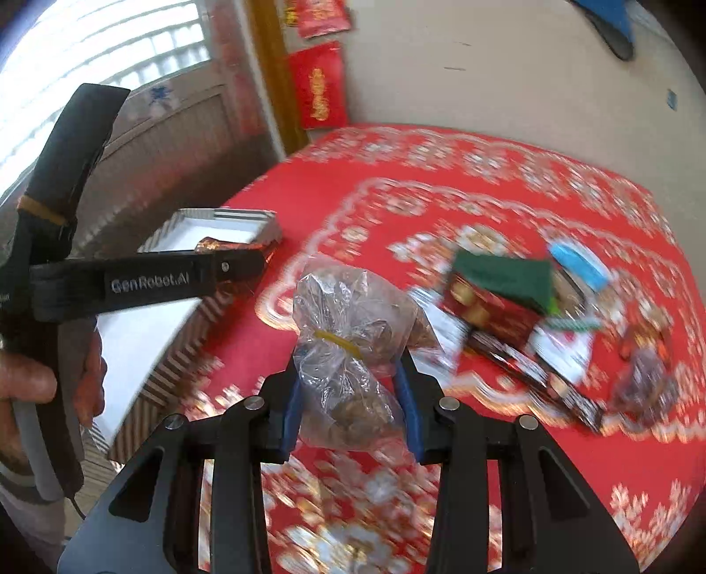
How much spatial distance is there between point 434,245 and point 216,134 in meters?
0.624

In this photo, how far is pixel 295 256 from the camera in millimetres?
302

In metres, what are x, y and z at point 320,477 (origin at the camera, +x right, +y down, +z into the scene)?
(-0.020, 0.128, 0.152)

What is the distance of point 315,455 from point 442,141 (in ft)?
1.890

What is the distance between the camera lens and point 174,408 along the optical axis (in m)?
0.196

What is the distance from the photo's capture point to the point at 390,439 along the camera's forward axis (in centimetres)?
9.6

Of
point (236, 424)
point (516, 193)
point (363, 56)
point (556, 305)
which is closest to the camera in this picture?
point (236, 424)

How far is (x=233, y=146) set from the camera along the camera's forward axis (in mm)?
622

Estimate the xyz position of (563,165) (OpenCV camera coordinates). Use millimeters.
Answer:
(434, -249, 382)

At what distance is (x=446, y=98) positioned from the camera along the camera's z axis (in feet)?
1.625

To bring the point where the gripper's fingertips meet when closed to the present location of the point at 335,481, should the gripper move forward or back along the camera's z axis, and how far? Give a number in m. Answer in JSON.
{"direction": "forward", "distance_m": 0.019}

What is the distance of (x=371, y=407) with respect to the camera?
0.095 metres

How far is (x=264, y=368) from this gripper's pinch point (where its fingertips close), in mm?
117

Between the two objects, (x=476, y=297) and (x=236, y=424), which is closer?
(x=236, y=424)

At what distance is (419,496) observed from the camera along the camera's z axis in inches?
5.25

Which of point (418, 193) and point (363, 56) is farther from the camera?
point (363, 56)

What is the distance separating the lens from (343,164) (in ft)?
1.496

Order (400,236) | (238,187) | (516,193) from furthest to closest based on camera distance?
(238,187)
(516,193)
(400,236)

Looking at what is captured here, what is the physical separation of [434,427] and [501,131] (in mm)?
668

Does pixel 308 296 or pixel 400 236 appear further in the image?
pixel 400 236

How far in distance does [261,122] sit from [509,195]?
0.692 metres

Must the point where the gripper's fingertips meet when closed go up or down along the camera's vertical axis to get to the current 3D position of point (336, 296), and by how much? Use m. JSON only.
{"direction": "up", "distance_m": 0.033}

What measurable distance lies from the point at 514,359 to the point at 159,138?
72.3 cm

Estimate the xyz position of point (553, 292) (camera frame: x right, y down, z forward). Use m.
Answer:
(0.164, 0.004, 0.173)

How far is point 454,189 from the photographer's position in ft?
1.153

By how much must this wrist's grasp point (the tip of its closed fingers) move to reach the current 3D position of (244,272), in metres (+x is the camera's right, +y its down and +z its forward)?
(-0.064, -0.046, 0.025)

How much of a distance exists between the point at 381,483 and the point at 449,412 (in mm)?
117
